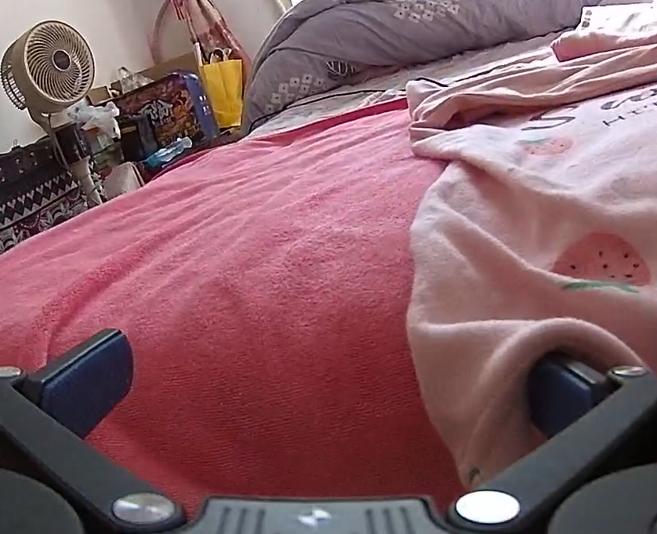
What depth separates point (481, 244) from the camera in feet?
0.561

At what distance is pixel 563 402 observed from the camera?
109 mm

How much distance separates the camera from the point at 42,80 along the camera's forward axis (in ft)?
4.632

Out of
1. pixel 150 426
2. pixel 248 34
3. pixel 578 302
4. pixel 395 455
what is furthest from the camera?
pixel 248 34

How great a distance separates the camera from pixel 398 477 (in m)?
0.169

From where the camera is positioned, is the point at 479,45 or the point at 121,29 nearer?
the point at 479,45

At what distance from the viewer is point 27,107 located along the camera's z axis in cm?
144.3

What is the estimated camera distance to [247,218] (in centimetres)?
32.8

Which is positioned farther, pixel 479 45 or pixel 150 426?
pixel 479 45

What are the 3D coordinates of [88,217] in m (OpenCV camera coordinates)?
(-0.204, -0.039, 0.469)

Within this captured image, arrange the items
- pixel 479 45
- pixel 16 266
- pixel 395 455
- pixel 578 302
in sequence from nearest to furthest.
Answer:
1. pixel 578 302
2. pixel 395 455
3. pixel 16 266
4. pixel 479 45

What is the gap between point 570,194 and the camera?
0.186m

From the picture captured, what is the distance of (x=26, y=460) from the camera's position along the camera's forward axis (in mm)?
74

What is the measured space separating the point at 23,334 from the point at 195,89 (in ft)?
7.093

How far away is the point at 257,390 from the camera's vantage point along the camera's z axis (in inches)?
7.69

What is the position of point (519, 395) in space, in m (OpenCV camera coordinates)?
(0.042, 0.029, 0.122)

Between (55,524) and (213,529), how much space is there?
0.018 meters

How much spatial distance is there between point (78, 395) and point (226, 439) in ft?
0.282

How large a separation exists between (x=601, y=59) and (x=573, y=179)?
11.80 inches

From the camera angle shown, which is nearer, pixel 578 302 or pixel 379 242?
pixel 578 302

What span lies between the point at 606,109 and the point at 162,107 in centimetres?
207.5

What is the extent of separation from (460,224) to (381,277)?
0.118 feet

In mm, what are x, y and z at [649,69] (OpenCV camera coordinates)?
(229, -133, 353)
